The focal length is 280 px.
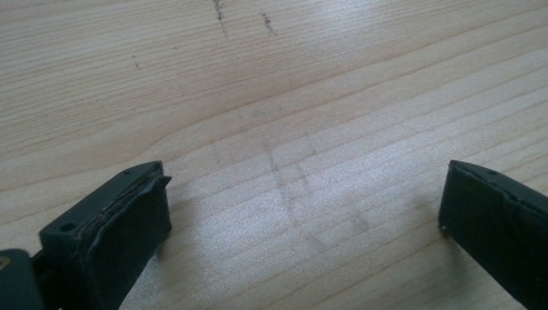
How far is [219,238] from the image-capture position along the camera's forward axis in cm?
9.6

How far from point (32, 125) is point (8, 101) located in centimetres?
1.9

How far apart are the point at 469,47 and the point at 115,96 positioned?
0.528ft

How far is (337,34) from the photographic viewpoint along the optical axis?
5.21 inches

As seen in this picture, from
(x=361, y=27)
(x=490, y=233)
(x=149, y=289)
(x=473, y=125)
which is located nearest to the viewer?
(x=490, y=233)

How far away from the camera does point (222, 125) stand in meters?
0.113

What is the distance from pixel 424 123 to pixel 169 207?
4.09 inches

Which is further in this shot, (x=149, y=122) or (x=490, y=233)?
(x=149, y=122)

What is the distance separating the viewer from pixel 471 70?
124 millimetres

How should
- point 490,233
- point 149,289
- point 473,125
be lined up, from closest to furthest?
point 490,233, point 149,289, point 473,125

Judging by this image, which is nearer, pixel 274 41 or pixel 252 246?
pixel 252 246

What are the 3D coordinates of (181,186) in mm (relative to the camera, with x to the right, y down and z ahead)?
(-34, 12, 103)

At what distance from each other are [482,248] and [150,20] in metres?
0.159

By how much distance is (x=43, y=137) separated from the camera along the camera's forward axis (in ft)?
0.367

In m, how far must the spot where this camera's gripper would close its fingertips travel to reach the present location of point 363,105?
0.040

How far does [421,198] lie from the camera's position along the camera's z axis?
0.101 meters

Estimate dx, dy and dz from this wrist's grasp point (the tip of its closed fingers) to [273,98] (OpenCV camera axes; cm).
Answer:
(-1.0, -3.1, 0.5)

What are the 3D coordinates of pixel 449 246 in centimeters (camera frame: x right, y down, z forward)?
(5.9, 3.1, 9.4)

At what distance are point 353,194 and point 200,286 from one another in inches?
2.38

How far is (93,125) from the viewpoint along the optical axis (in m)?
0.114

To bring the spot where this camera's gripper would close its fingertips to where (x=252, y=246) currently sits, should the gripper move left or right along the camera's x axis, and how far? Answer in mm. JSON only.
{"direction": "left", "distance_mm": 17}

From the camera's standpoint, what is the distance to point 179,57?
127 mm

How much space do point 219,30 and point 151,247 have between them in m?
0.103

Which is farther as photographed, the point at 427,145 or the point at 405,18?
the point at 405,18

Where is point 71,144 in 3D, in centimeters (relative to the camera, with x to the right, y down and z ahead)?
(-8.1, -0.4, 11.1)

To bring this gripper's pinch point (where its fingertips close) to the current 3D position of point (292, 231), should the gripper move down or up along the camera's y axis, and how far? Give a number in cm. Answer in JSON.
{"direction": "down", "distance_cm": 1.9}

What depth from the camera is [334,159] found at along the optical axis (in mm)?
107
